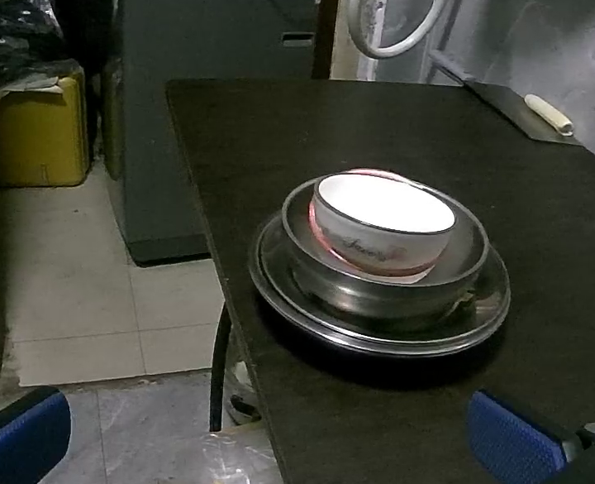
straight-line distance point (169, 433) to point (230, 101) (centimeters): 77.2
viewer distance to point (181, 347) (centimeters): 138.6
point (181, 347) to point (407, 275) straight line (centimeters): 111.2
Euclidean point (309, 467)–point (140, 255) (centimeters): 137.8
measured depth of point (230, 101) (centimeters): 66.4
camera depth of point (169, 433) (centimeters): 118.5
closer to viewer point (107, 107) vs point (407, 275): point (407, 275)
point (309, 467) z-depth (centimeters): 28.8
